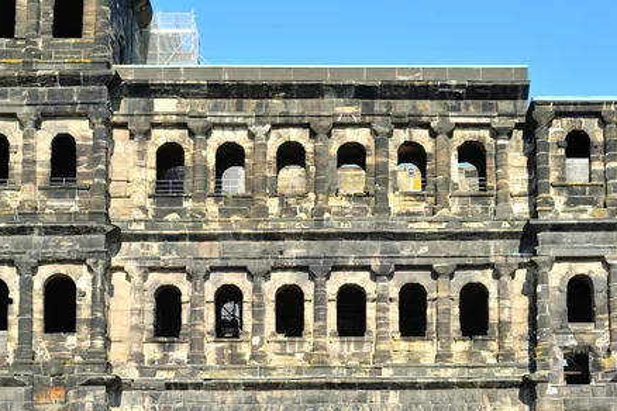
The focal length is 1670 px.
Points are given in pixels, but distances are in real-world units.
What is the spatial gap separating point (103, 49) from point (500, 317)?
14682mm

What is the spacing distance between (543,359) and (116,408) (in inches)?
509

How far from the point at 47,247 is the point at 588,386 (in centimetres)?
1678

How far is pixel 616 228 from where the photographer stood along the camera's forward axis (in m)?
51.1

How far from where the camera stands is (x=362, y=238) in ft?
169

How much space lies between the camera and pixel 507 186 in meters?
52.0

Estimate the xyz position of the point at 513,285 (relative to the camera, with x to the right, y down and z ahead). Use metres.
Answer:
(6.30, 2.45, 51.44)

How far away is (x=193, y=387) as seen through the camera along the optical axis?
1984 inches

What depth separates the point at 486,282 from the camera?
5139cm

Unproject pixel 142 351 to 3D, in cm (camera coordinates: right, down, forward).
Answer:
(-505, 445, 5078)

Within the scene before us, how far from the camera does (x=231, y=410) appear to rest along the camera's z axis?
50404 mm

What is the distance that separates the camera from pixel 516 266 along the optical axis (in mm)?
51370

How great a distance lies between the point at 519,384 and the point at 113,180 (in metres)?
13.9

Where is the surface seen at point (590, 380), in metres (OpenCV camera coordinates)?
(8.50, 5.28, 50.51)

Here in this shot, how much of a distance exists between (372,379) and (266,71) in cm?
1012

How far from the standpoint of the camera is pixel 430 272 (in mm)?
51463

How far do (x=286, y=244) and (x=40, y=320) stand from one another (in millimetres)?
7852

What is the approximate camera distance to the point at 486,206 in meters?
51.9
